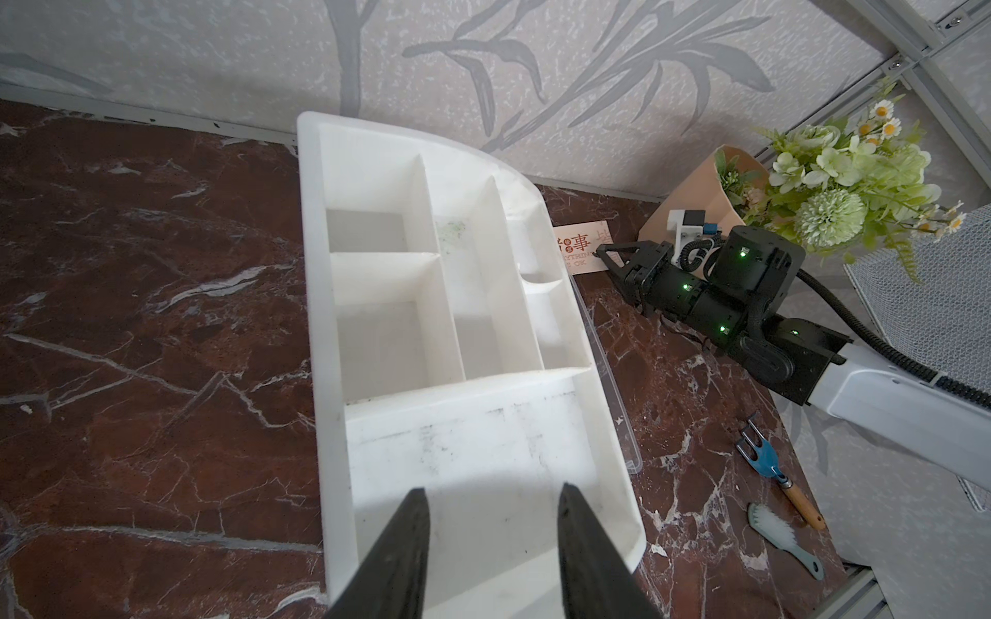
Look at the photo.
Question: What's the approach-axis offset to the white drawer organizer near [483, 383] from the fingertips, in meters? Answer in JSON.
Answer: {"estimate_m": 0.072}

